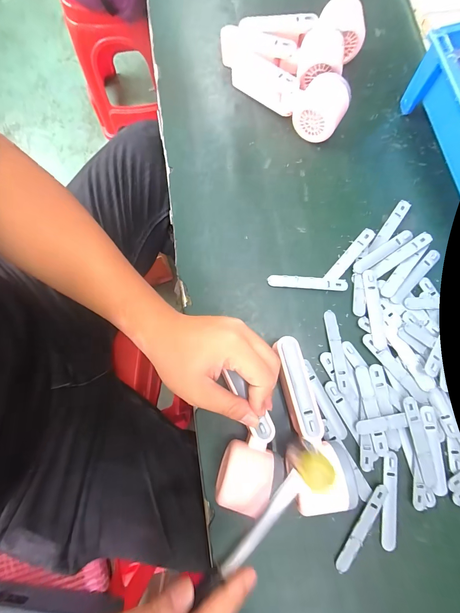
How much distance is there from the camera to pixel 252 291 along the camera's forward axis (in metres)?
0.34

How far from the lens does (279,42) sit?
1.176ft

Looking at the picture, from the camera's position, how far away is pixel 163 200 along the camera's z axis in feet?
1.49

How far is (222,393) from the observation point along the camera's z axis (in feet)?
0.84

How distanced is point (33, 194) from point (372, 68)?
494 millimetres

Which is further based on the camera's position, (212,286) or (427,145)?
(427,145)

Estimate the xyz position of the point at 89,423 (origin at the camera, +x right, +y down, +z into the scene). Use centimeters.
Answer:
(-19.3, 16.2, 37.8)

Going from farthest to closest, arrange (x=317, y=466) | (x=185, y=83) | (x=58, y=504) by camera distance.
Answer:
(x=185, y=83), (x=58, y=504), (x=317, y=466)

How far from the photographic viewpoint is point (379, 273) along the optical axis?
13.34 inches

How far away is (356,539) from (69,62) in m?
1.93

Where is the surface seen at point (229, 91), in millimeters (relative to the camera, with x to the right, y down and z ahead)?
(0, -315, 401)

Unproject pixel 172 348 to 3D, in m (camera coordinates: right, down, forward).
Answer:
(-0.053, 0.039, 0.255)

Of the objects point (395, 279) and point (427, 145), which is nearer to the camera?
point (395, 279)

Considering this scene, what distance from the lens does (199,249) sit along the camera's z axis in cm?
35.3

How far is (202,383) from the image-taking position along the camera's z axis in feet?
0.80

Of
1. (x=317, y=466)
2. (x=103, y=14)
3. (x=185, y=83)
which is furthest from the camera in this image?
(x=103, y=14)

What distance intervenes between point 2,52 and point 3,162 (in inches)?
67.45

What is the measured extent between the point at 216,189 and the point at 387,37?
1.211 ft

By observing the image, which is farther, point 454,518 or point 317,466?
point 454,518

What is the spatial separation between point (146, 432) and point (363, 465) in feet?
0.95

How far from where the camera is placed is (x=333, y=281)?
13.29 inches

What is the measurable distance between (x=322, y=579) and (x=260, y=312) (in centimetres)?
28.7

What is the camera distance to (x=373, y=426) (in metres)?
0.30
